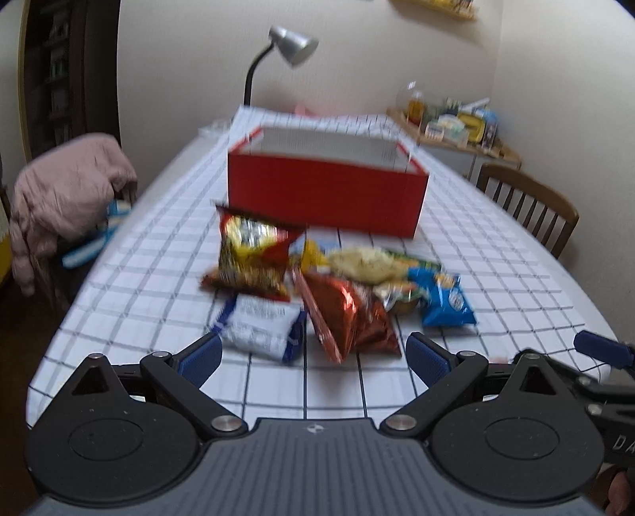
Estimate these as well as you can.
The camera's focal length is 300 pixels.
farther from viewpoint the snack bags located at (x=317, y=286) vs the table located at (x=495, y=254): table
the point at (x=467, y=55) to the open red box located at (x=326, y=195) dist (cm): 139.6
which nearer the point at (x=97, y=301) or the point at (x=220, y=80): point at (x=97, y=301)
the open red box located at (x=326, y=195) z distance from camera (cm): 40.3
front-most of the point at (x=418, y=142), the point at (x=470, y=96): point at (x=418, y=142)
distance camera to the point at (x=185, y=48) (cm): 92.9
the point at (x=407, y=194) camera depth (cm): 39.3
